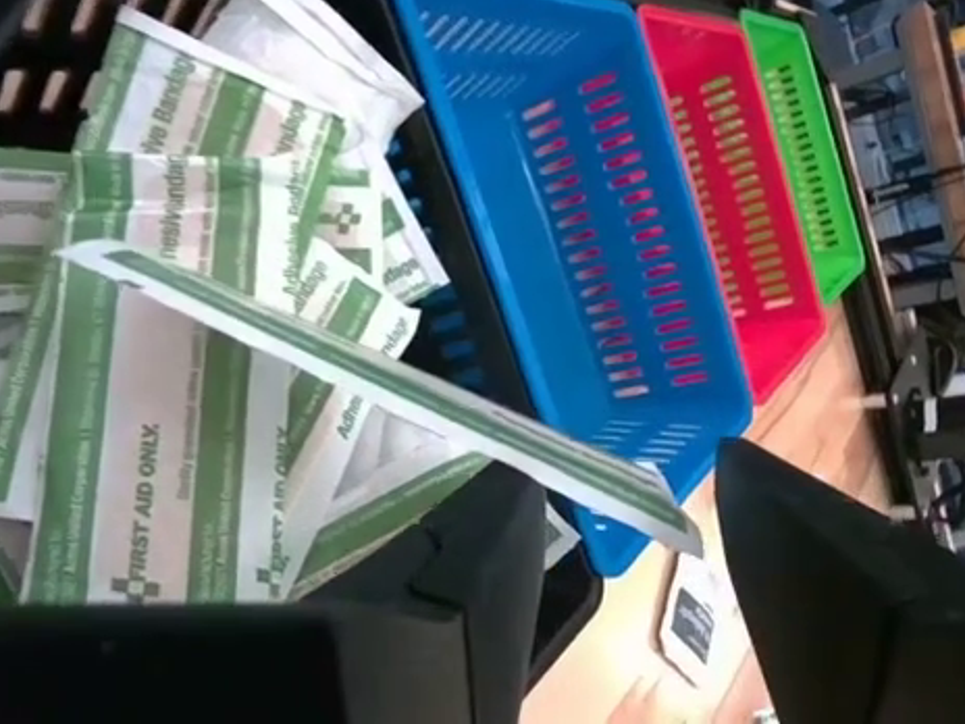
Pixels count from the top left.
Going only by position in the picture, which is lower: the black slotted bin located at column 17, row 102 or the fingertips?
The fingertips

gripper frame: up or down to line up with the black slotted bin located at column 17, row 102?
Up

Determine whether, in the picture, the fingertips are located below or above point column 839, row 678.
Above

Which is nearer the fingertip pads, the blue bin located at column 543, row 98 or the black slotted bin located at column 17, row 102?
The black slotted bin

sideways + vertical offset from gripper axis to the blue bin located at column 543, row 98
Left 2.2 cm, then up 6.0 cm

